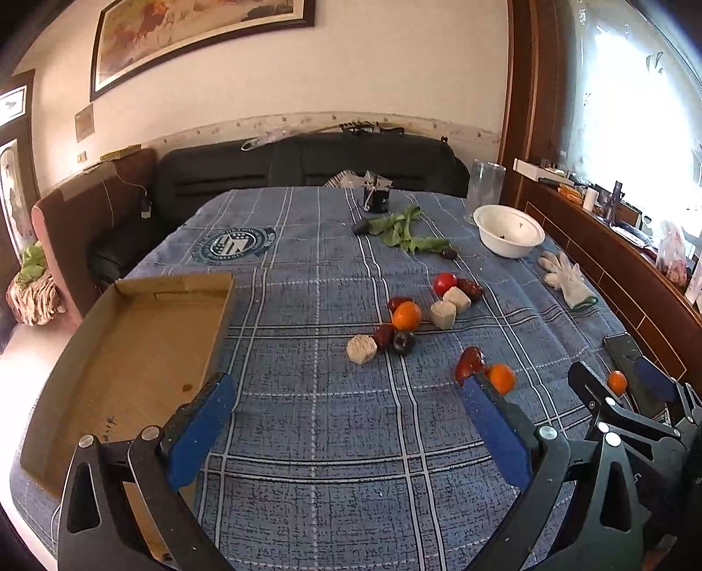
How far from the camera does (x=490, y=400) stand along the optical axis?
0.08 metres

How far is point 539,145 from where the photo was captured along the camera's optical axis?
880mm

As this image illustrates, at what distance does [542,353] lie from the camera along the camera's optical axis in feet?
0.87

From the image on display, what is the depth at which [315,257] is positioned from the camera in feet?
1.37

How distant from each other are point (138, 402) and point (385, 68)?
173.2 centimetres

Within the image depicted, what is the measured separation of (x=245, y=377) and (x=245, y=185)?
1.33 m

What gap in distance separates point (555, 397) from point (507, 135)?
56.34 inches

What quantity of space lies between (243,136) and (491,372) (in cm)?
172.7

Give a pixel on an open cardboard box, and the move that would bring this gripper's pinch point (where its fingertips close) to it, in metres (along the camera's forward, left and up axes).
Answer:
(132, 352), offset (0.102, 0.251, -0.031)

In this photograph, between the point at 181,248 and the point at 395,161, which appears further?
the point at 395,161

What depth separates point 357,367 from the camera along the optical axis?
0.838 feet

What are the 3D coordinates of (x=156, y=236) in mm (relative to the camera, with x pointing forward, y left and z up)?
(1206, 1078, 330)

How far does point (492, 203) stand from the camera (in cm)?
53.4

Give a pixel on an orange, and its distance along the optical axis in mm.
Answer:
(406, 315), 276 mm

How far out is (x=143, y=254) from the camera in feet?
3.62

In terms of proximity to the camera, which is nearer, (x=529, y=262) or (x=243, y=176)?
(x=529, y=262)

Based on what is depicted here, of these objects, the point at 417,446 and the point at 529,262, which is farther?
the point at 529,262

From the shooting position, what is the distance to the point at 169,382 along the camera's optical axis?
21.4 centimetres

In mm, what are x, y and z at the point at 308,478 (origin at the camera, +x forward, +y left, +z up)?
(166, 30, -137)

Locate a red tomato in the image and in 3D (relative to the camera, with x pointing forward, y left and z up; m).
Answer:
[444, 283], at (0.338, -0.124, 0.015)
